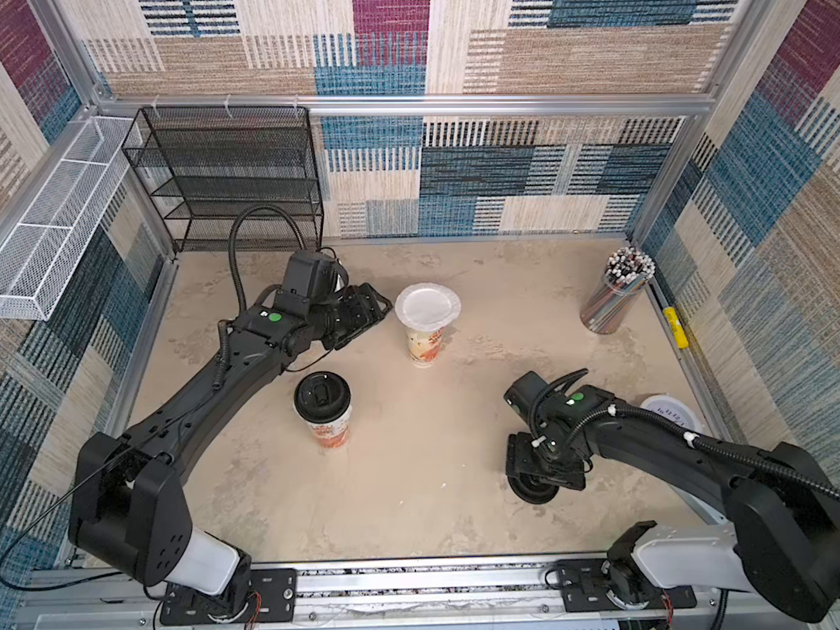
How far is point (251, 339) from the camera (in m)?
0.572
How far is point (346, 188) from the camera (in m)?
1.152
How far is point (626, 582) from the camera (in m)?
0.655
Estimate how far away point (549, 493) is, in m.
0.839
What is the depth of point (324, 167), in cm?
111.1
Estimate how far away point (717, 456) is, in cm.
48.9
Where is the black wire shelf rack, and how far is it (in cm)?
(208, 167), 110.3 cm
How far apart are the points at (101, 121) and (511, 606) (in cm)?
110.6
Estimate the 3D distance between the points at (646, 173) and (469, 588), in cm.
94.8
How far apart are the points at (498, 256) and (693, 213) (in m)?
0.422
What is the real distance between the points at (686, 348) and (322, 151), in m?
0.913
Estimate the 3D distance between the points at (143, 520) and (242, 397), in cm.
15.0
